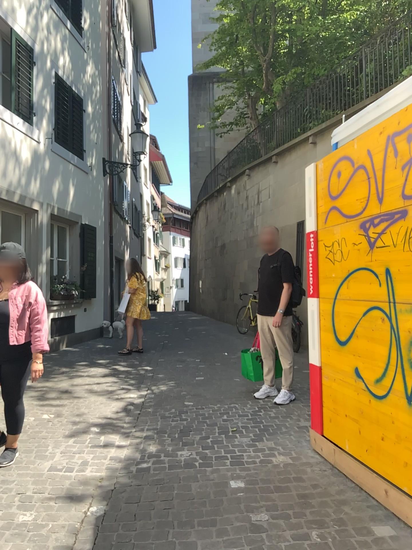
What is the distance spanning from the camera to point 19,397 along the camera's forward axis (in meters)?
3.32

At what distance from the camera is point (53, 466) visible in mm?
3268

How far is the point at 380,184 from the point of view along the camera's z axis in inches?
102

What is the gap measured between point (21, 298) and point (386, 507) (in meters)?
2.66

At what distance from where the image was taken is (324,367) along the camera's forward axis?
3354 millimetres

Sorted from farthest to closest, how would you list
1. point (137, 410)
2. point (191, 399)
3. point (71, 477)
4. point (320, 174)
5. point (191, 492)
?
1. point (191, 399)
2. point (137, 410)
3. point (320, 174)
4. point (71, 477)
5. point (191, 492)

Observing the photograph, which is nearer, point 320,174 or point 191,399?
point 320,174

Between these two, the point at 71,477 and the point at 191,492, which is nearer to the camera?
the point at 191,492

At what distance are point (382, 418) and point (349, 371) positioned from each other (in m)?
0.40

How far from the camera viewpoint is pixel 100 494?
2848 mm

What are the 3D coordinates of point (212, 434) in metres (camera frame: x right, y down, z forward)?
(0.05, 1.34, 3.85)

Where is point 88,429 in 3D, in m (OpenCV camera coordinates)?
(-1.05, 1.37, 4.04)

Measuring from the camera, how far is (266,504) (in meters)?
2.65

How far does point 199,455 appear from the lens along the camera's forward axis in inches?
134

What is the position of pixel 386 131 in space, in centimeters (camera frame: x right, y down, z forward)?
(97, -77, 250)

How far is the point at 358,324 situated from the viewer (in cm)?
286

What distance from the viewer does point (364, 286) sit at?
2.78m

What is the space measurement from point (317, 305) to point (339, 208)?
0.74 meters

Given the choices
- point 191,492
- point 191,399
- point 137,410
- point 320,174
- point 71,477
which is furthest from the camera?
point 191,399

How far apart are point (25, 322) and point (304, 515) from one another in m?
2.20

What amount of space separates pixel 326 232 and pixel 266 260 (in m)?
1.68

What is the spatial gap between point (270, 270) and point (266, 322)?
564 mm

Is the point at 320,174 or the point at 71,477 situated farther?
the point at 320,174
